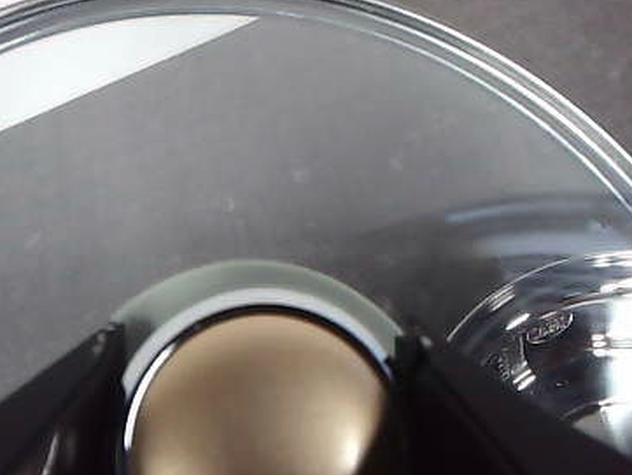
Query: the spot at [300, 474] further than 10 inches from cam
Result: No
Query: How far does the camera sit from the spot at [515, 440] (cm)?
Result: It's roughly 9.2 centimeters from the lens.
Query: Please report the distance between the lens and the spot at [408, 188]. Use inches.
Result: It's 24.2 inches away.
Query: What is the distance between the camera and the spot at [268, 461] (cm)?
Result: About 10.7 centimeters from the camera.
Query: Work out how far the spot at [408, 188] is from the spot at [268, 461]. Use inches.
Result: Roughly 20.4 inches.
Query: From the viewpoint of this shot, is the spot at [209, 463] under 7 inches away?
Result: Yes
